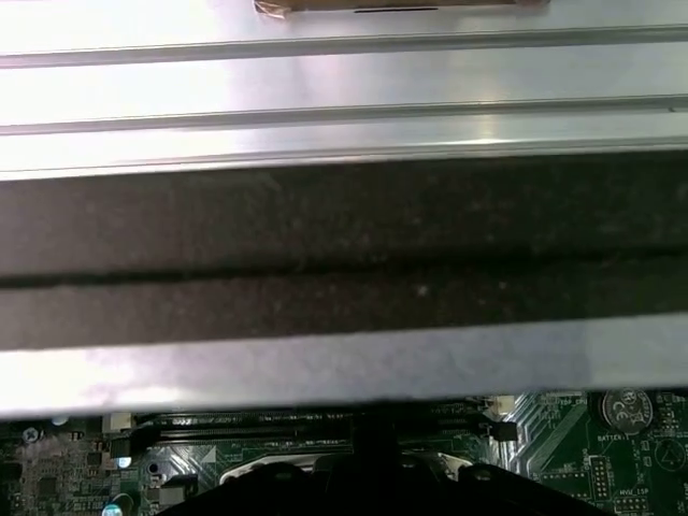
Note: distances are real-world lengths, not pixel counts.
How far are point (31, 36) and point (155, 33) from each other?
66mm

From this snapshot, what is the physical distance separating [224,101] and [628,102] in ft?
0.686

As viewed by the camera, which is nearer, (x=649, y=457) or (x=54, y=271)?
(x=54, y=271)

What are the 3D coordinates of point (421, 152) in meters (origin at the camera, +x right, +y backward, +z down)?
(0.040, -0.215, -0.056)

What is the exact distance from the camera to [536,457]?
0.172 meters

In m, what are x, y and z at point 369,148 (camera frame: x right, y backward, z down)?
(0.013, -0.216, -0.058)

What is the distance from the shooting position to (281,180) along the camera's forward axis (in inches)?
1.28

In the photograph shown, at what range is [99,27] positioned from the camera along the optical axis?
0.741 feet

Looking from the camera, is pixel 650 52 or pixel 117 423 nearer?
pixel 117 423

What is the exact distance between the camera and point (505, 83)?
218 mm

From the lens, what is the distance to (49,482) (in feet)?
0.560

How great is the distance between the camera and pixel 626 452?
172mm

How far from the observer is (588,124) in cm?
21.5

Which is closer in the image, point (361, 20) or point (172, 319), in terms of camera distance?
point (172, 319)

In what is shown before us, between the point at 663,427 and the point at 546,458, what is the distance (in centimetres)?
5.1

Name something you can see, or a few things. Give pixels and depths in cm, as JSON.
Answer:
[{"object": "case wall", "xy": [324, 247], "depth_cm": 3.2}]

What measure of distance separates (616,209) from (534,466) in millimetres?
173

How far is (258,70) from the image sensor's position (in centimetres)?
22.1
